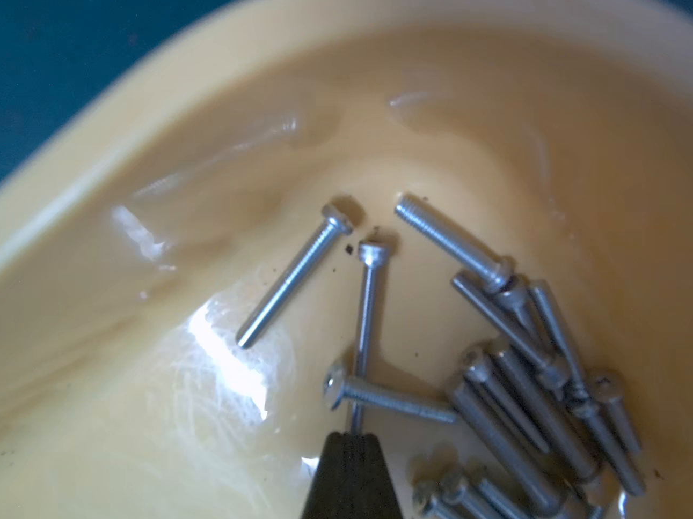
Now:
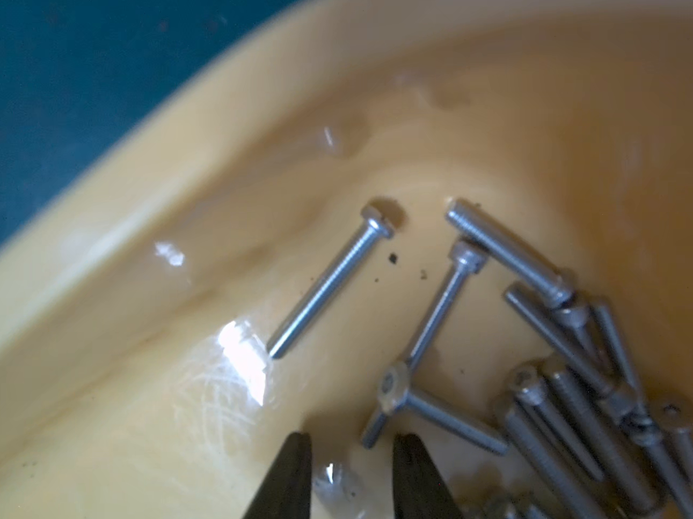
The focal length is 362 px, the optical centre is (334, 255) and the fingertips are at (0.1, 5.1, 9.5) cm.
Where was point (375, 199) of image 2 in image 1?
[334, 198]
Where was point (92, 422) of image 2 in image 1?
[65, 414]
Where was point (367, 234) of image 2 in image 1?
[327, 230]
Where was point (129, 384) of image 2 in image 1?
[102, 373]
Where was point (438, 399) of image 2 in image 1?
[387, 384]
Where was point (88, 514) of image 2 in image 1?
[63, 505]
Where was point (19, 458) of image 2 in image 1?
out of view
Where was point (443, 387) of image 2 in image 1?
[392, 373]
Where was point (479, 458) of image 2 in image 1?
[436, 437]
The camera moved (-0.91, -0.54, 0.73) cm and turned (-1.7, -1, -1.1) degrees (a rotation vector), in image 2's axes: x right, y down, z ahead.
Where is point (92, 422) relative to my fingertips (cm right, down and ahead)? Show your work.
Same point in image 1: (65, 414)
Lens distortion: small
With the camera's turn undone = (65, 414) rotated by (1.7, 1, 1.1) degrees = (75, 394)
Parallax in y = 394 - 422 = -28 px
Pixels from centre = 394 - 255 = 139 px
Depth = (focal length * move down - pixels from centre * move ahead) / parallax = (362 * (-0.54) - 139 * 0.73) / (-28) = (-195.48 - 101.47) / (-28) = -296.95 / (-28) = 10.6 cm
Right of the camera: about -7.1 cm
Down from the camera: about 4.6 cm
Offset = (right, down, depth) - fingertips = (-7.1, 4.6, 10.6) - (0.1, 5.1, 9.5) = (-7.2, -0.5, 1.1) cm
Is that point where the fingertips would close? no
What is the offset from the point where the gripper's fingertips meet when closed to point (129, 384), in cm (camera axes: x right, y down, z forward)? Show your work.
Same point in image 1: (102, 373)
Lens distortion: small
With the camera's turn undone = (102, 373) rotated by (1.7, 1, 1.1) degrees = (111, 356)
Parallax in y = 356 - 384 = -28 px
Pixels from centre = 356 - 255 = 101 px
Depth = (focal length * move down - pixels from centre * move ahead) / parallax = (362 * (-0.54) - 101 * 0.73) / (-28) = (-195.48 - 73.73) / (-28) = -269.21 / (-28) = 9.6 cm
Right of the camera: about -5.5 cm
Down from the camera: about 3.2 cm
Offset = (right, down, depth) - fingertips = (-5.5, 3.2, 9.6) - (0.1, 5.1, 9.5) = (-5.6, -1.9, 0.1) cm
Is that point where the fingertips would close? no
